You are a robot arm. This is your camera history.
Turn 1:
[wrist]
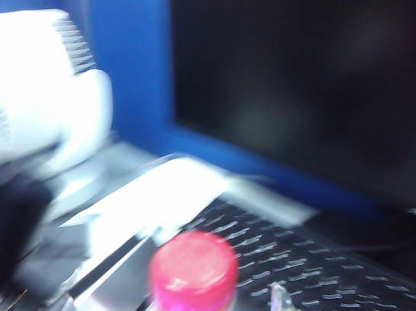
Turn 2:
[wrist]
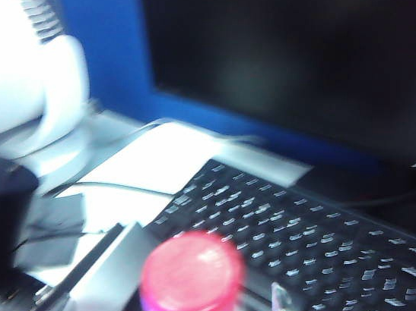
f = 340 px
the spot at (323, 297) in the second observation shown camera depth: 31.8 cm.
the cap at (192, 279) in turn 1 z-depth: 13.0 cm.
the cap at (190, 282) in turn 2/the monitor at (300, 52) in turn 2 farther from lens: The monitor.
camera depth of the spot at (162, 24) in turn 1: 59.6 cm.
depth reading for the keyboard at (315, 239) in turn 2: 36.3 cm.
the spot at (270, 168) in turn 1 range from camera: 54.9 cm.
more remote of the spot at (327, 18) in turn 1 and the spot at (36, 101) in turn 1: The spot at (36, 101) in turn 1.
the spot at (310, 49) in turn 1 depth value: 30.2 cm.
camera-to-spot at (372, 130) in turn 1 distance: 29.7 cm.
